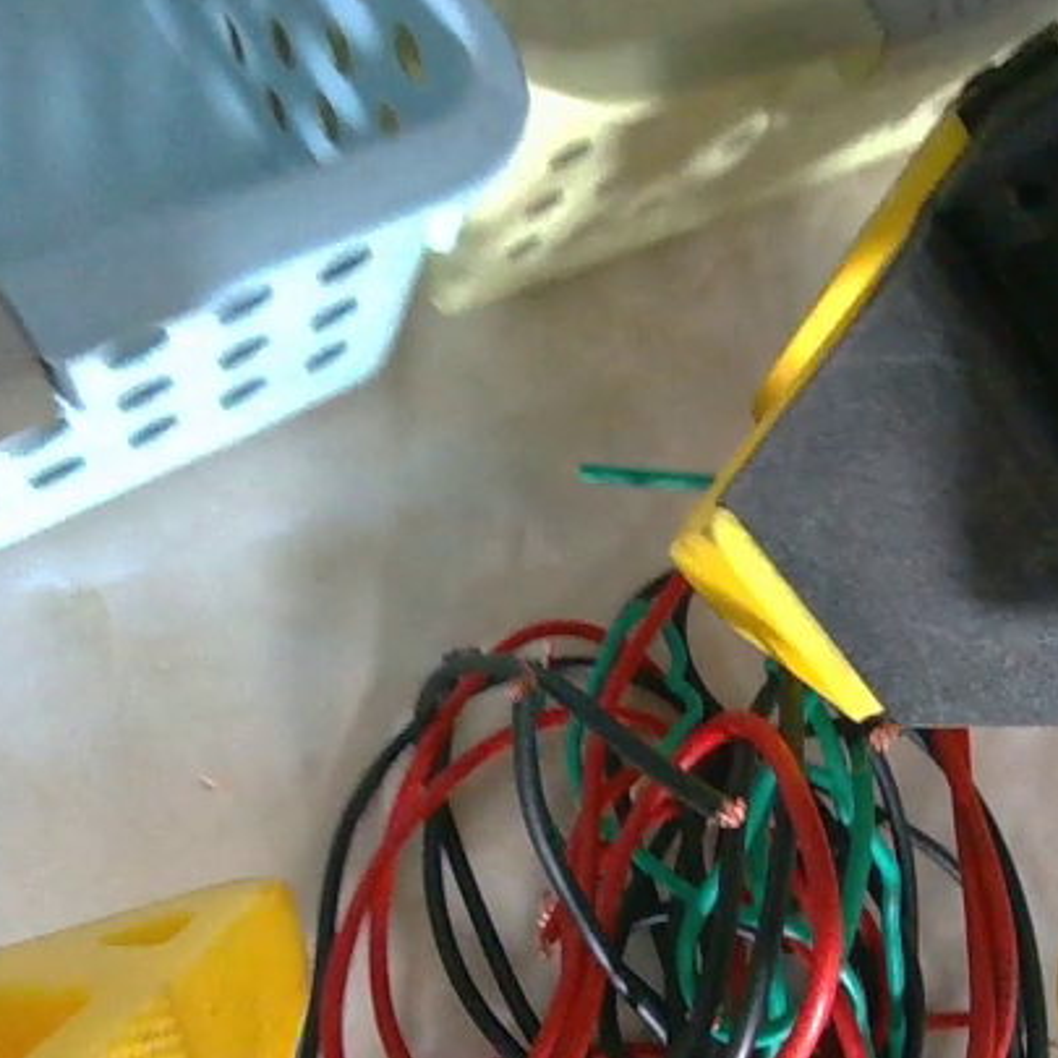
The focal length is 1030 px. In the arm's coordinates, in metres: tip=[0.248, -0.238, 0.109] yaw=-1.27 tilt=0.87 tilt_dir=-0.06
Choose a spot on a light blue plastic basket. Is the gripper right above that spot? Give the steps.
Light blue plastic basket: pixel (202, 144)
Spot straight below the gripper: (477, 935)
Gap right in the picture ≈ -0.063 m
Gap up in the picture ≈ 0.140 m
Picture right, in the arm's axes = (cos(yaw), sin(yaw)) = (cos(-1.27), sin(-1.27)) = (0.296, -0.955)
Picture up, in the arm's axes = (-sin(yaw), cos(yaw)) = (0.955, 0.296)
Move = gap right × picture right + gap up × picture up = -0.063 × (0.296, -0.955) + 0.140 × (0.955, 0.296) = (0.115, 0.102) m
Goal = tip + move = (0.248, -0.238) + (0.115, 0.102) = (0.363, -0.136) m
Distance to move = √(0.115² + 0.102²) = 0.154 m
Lined up (within 0.02 m)? 0.154 ≥ 0.02, so no
